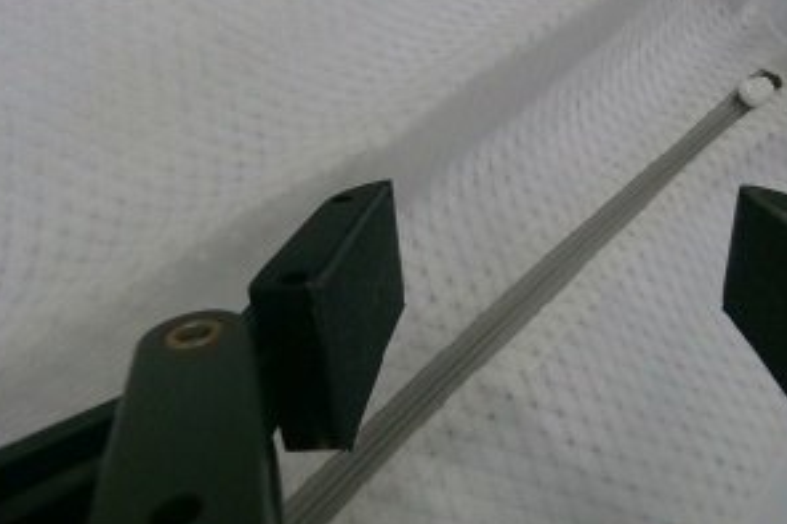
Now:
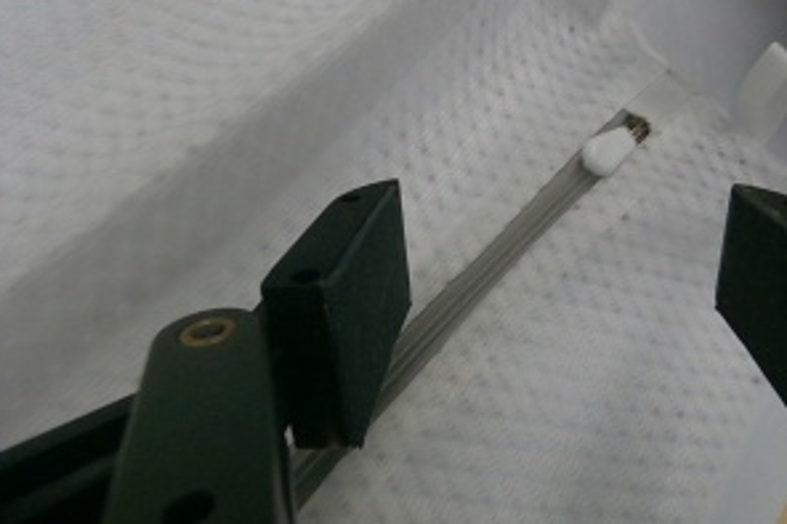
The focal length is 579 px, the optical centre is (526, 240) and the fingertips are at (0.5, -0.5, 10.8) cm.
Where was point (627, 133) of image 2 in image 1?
[768, 81]
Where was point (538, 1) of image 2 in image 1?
out of view
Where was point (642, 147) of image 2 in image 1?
[777, 94]
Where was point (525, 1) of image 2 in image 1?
out of view
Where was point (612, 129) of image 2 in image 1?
[756, 78]
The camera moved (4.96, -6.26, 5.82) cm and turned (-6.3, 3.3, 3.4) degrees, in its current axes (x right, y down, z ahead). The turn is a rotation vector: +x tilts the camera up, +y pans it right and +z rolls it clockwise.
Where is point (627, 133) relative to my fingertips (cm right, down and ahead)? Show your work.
In image 1: (768, 81)
Lens distortion: small
With the camera's turn undone = (768, 81) rotated by (6.3, -3.3, -3.4) degrees = (726, 1)
Parallax in y = 1 - 133 = -132 px
Pixels from centre = 1 - 240 = -239 px
Depth = (focal length * move down - pixels from centre * move ahead) / parallax = (579 * (-6.26) - (-239) * 5.82) / (-132) = (-3624.54 - (-1390.98)) / (-132) = -2233.56 / (-132) = 16.9 cm
Right of the camera = (x - centre x) * depth / focal length = (627 - 526) * 16.9 / 579 = 2.9 cm
Down from the camera = (y - centre y) * depth / focal length = (133 - 240) * 16.9 / 579 = -3.1 cm
Offset = (right, down, depth) - fingertips = (2.9, -3.1, 16.9) - (0.5, -0.5, 10.8) = (2.4, -2.6, 6.1) cm
Between the fingers? no
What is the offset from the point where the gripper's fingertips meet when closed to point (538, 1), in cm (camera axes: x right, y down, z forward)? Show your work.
In image 1: out of view, so can't triangulate
Depth: about 17.6 cm
Right of the camera = (x - centre x) * depth / focal length = (538 - 526) * 17.6 / 579 = 0.4 cm
Down from the camera = (y - centre y) * depth / focal length = (1 - 240) * 17.6 / 579 = -7.3 cm
Offset = (right, down, depth) - fingertips = (0.4, -7.3, 17.6) - (0.5, -0.5, 10.8) = (-0.1, -6.8, 6.8) cm
Between the fingers? no
